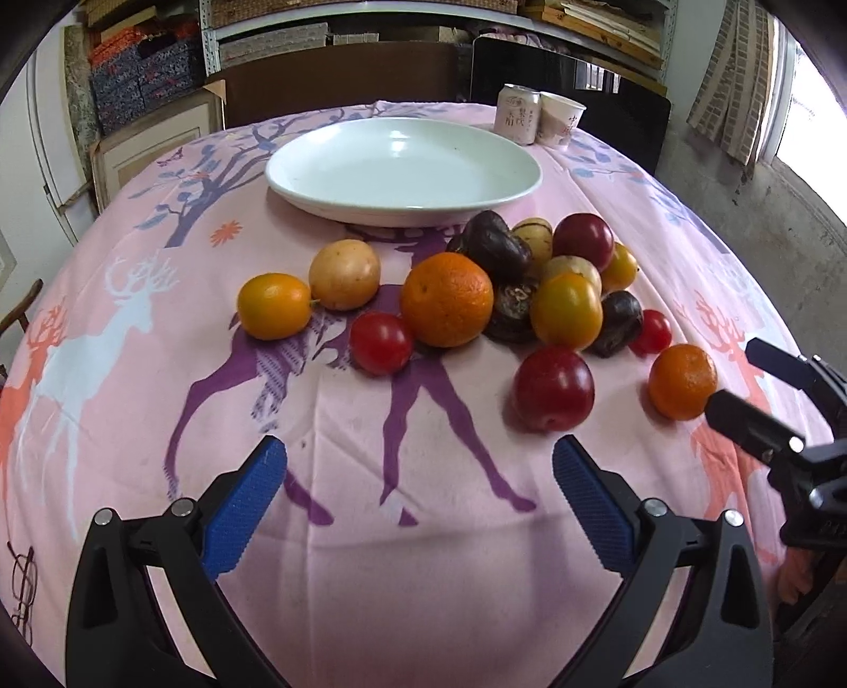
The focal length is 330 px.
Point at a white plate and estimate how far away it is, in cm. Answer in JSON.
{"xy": [380, 170], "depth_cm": 28.8}
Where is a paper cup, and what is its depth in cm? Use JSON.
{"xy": [560, 113], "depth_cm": 34.6}
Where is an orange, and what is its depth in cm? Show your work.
Location: (445, 295)
Endpoints: (408, 326), (486, 274)
Apparent span = √((486 - 408)² + (326 - 274)²) = 94 px
Actual span ≈ 4.5 cm
Distance = focal length × actual span / apparent span = 330 × 4.5 / 94 = 15.8 cm
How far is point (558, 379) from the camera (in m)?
0.125
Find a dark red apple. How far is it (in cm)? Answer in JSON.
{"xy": [554, 383], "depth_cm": 12.5}
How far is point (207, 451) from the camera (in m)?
0.127
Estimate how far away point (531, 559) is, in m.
0.108
